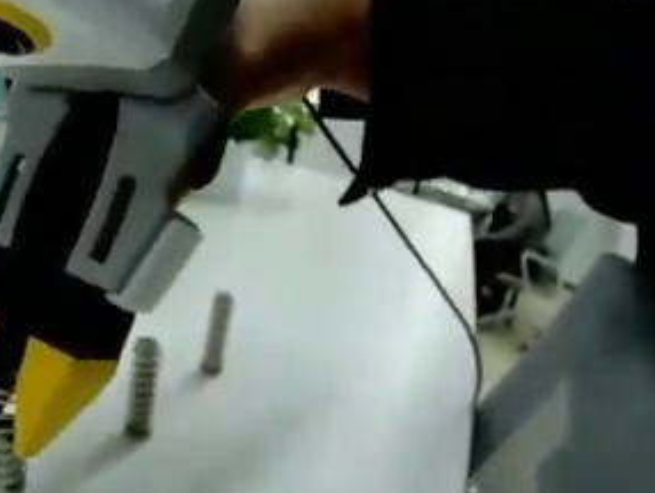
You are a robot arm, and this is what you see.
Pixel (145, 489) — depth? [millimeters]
201 millimeters
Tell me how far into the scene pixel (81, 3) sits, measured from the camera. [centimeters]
8.9 centimeters
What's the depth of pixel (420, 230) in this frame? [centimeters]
113.3 centimeters
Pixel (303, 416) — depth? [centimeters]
30.4 centimeters
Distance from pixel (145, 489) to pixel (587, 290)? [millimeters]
329 millimeters
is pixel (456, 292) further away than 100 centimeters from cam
no
